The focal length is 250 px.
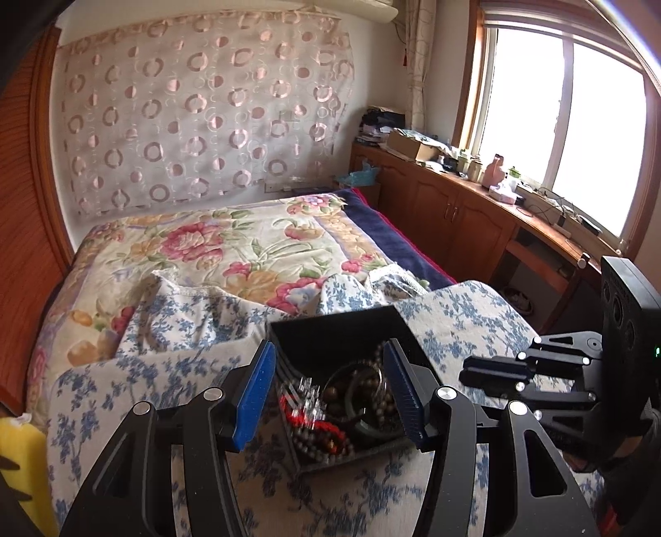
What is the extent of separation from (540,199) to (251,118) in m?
1.971

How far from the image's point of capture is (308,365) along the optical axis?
9.24 inches

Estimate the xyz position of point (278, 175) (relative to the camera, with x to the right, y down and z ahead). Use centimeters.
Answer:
(-40.8, -83.3, 185.0)

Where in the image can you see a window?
(558, 124)

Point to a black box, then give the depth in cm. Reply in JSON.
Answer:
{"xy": [331, 331], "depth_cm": 23.0}

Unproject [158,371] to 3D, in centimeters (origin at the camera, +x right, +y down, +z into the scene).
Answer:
(-17.6, 9.3, 20.5)

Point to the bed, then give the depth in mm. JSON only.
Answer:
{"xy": [231, 240], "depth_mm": 934}

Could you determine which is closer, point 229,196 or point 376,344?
point 376,344

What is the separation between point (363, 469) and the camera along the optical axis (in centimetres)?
16.7

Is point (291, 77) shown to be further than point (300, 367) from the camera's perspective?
Yes

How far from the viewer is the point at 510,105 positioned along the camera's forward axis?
1.096 metres

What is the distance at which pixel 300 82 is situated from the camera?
1.431 metres

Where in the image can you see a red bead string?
(326, 426)

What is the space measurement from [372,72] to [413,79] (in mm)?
366

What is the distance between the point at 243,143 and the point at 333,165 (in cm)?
78.0

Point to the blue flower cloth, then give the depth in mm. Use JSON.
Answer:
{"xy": [186, 331], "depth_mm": 535}

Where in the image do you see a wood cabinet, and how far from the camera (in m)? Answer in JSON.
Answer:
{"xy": [455, 215], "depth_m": 1.305}

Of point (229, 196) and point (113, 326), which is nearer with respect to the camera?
point (113, 326)

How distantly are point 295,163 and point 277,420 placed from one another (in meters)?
1.954

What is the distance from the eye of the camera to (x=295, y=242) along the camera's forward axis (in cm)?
96.5

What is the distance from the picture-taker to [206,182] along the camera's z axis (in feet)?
5.309

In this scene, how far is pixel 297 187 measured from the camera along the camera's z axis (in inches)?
77.29

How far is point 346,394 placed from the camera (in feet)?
0.669
